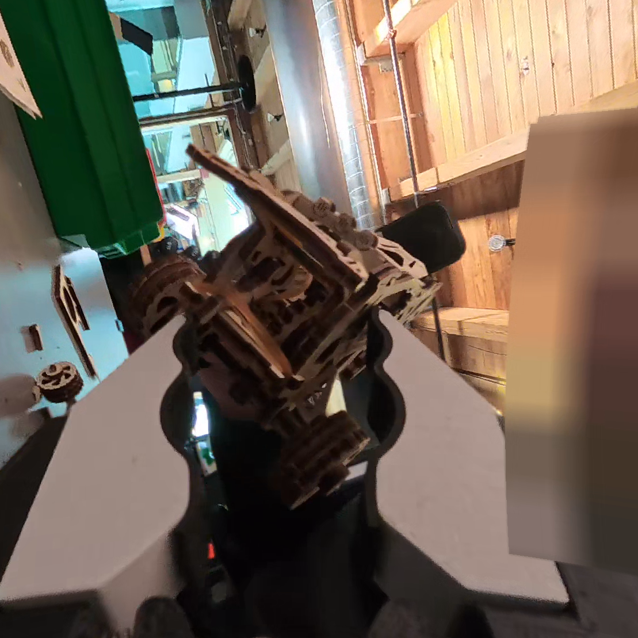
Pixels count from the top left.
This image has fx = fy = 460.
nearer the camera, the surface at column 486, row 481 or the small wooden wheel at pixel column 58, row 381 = surface at column 486, row 481
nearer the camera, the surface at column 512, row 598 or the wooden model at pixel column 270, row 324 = surface at column 512, row 598
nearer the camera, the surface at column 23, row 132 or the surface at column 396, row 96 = surface at column 23, row 132
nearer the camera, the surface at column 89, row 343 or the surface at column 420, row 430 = surface at column 420, row 430
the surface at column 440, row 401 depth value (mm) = 96
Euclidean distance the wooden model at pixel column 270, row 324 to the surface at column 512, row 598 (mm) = 100
